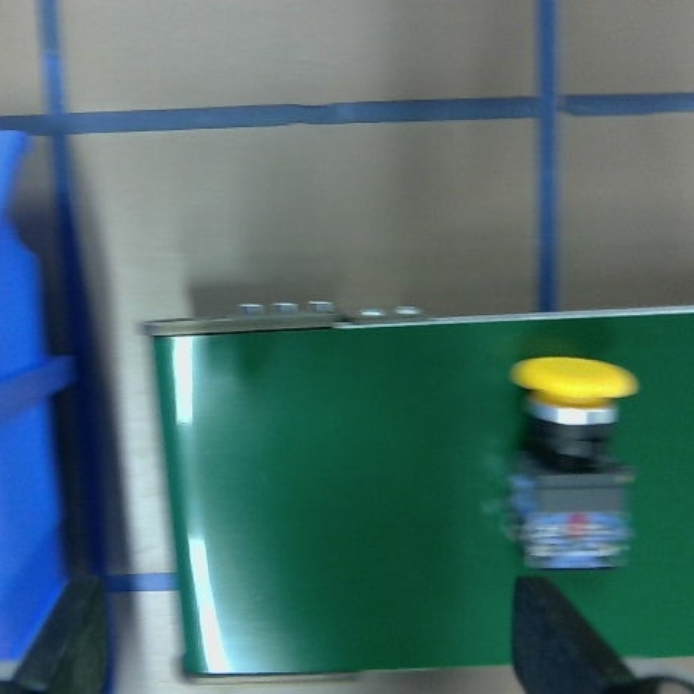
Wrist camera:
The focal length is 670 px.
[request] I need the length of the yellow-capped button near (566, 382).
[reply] 2.0in
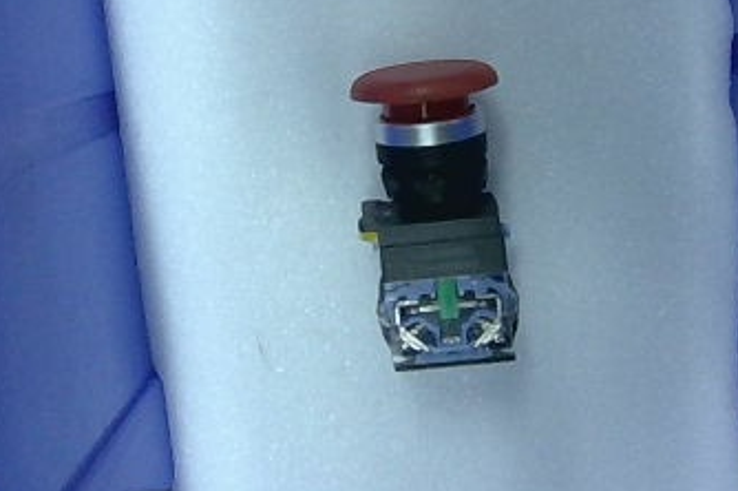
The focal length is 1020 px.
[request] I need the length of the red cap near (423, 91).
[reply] 1.4in
